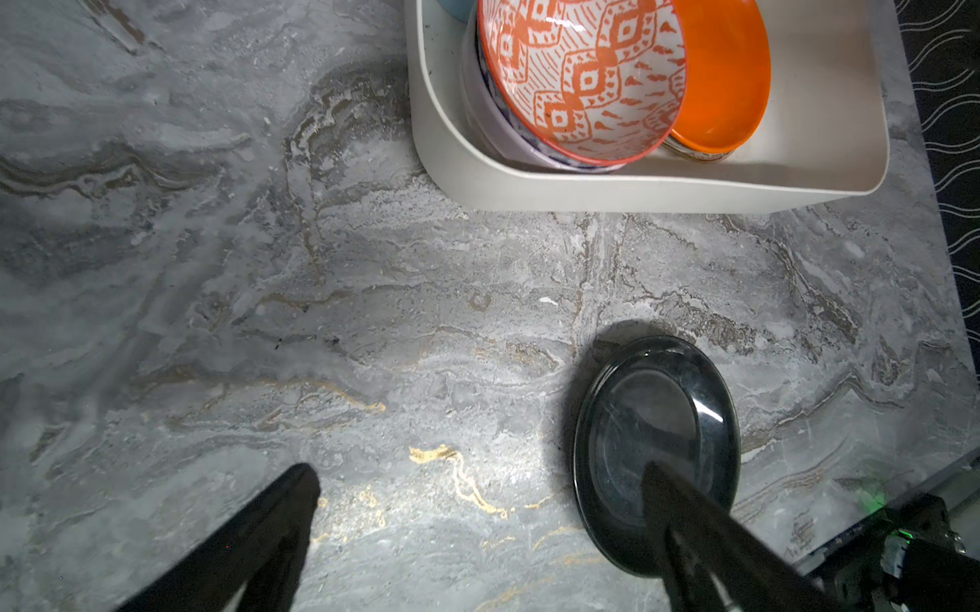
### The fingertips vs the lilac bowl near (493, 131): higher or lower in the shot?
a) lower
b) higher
a) lower

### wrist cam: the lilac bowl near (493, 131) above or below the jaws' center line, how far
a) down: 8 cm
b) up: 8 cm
b) up: 8 cm

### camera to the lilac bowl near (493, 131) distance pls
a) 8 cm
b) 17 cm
b) 17 cm

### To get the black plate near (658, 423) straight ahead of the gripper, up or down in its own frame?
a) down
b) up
a) down

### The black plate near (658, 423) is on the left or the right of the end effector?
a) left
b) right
b) right

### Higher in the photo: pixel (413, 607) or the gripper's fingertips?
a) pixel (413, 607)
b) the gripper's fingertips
b) the gripper's fingertips

